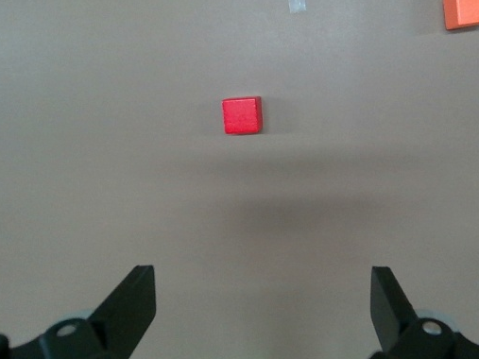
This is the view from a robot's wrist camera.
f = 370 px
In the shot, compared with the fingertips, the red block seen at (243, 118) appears higher.
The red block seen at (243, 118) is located 37cm from the end effector's fingertips.
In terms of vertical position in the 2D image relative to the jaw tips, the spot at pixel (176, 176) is further up.
